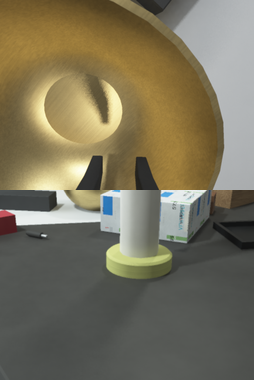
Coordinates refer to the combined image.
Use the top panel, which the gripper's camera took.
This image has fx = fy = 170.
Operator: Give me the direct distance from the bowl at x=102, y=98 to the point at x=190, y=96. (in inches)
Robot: 2.8
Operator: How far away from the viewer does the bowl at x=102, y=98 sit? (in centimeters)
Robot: 14.0
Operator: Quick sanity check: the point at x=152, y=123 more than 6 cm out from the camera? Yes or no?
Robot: Yes
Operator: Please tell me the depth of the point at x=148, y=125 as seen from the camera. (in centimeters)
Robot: 13.7
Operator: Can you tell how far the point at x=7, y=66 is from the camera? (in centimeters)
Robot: 11.3
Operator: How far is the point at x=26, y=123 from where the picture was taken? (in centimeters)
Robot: 14.0
